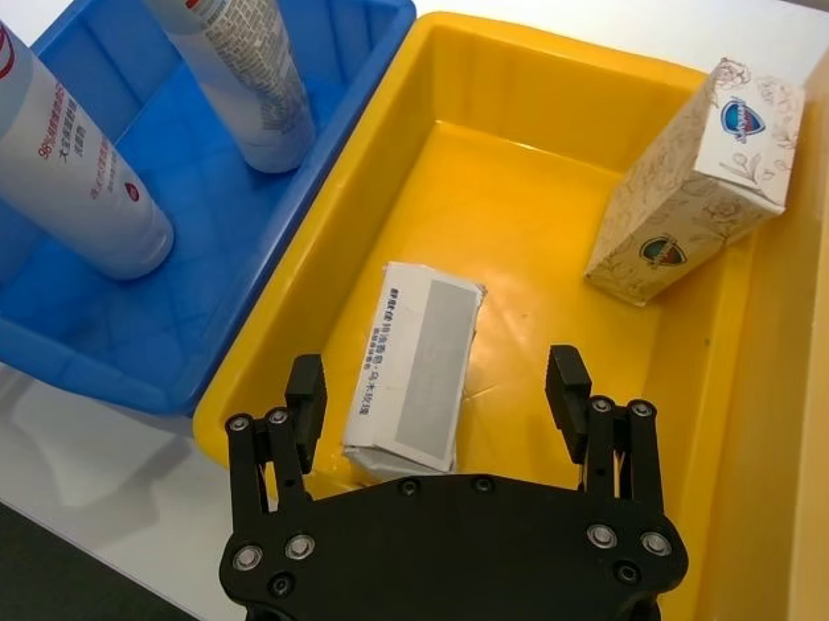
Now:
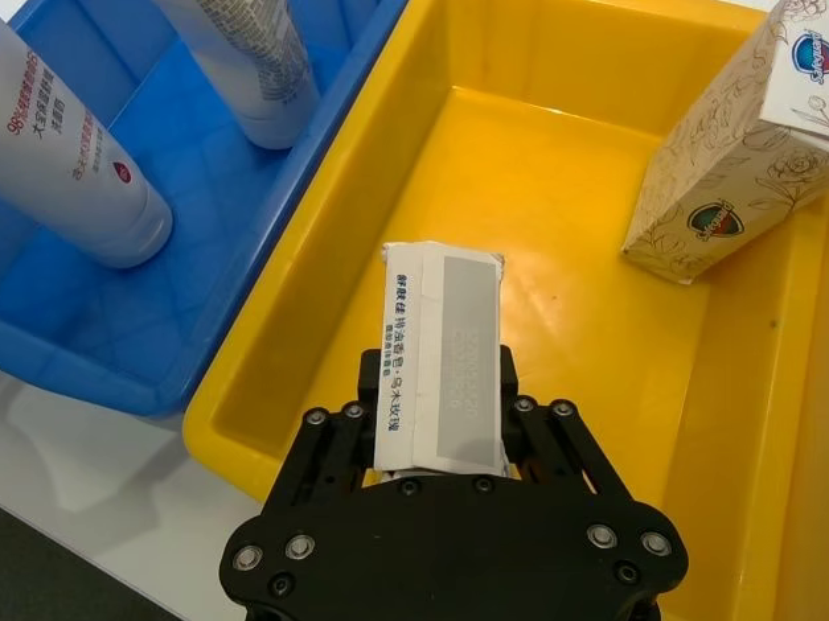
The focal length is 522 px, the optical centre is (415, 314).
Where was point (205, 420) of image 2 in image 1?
[214, 420]
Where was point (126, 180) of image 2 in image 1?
[135, 199]
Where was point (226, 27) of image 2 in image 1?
[236, 67]
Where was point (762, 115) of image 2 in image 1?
[695, 167]
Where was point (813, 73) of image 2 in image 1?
[737, 134]
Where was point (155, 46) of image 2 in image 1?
[159, 72]
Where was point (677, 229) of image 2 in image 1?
[631, 257]
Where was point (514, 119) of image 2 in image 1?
[492, 153]
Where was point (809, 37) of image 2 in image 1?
[735, 103]
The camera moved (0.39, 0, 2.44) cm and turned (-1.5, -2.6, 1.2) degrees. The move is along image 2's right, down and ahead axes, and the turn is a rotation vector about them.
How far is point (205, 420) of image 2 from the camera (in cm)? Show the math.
Match in image 1: (214, 420)
Lens distortion: small
With the camera's turn undone = (214, 420) rotated by (1.5, 2.6, -1.2) degrees = (244, 408)
Parallax in x = 244 - 205 = 39 px
Pixels from centre = 244 - 415 = -171 px
Depth = (focal length * move right - pixels from centre * move ahead) / parallax = (522 * 0.39 - (-171) * 2.44) / 39 = (203.58 - (-417.24)) / 39 = 620.82 / 39 = 15.9 cm
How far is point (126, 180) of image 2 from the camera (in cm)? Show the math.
Match in image 1: (135, 199)
Lens distortion: small
With the camera's turn undone = (135, 199) rotated by (1.5, 2.6, -1.2) degrees = (161, 193)
Parallax in x = 161 - 126 = 35 px
Pixels from centre = 161 - 415 = -254 px
Depth = (focal length * move right - pixels from centre * move ahead) / parallax = (522 * 0.39 - (-254) * 2.44) / 35 = (203.58 - (-619.76)) / 35 = 823.34 / 35 = 23.5 cm
